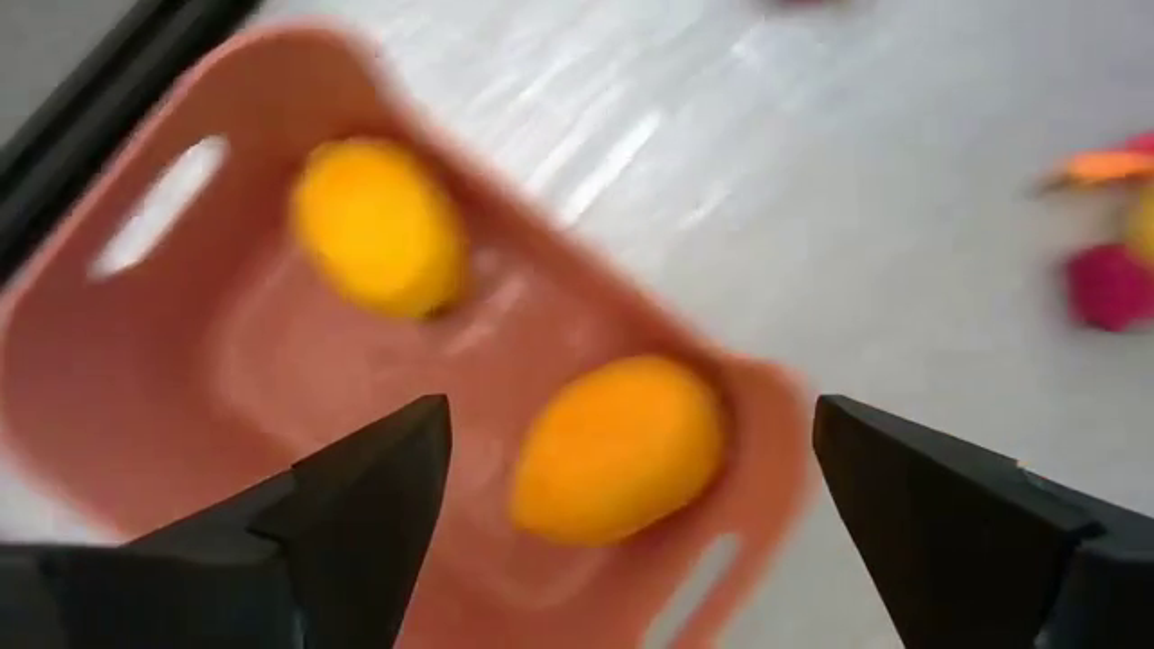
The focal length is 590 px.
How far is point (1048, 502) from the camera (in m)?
0.064
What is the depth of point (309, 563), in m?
0.064
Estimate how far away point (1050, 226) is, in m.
0.253
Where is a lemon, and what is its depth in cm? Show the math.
Position in the image: (619, 460)
Endpoints: (510, 507), (714, 397)
Size in the image = √((714 - 510)² + (507 - 397)²) = 232 px
Real size ≈ 7.8 cm
Depth = focal length × real size / size in the image = 590 × 7.8 / 232 = 19.8 cm
